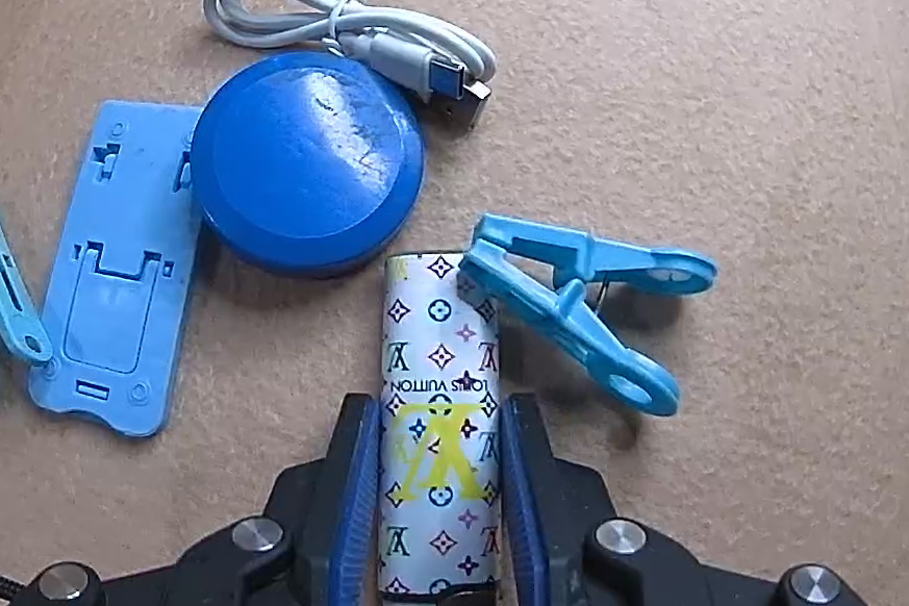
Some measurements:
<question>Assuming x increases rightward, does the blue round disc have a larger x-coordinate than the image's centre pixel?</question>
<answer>no</answer>
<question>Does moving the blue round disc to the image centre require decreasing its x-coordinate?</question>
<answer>no</answer>
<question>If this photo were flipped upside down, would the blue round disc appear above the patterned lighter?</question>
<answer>no</answer>
